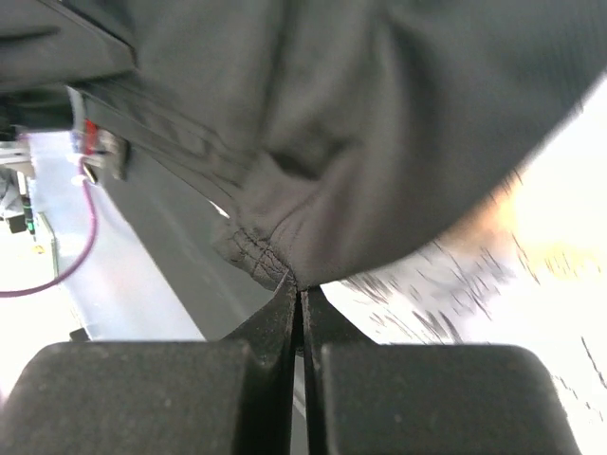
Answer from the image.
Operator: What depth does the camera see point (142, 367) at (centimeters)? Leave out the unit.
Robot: 3.3
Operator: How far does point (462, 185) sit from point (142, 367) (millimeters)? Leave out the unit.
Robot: 126
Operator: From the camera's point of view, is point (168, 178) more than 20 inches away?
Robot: no
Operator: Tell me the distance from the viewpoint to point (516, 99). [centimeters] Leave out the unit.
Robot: 11.5
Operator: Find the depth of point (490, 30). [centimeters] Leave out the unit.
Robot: 11.5
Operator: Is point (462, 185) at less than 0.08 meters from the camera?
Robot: no
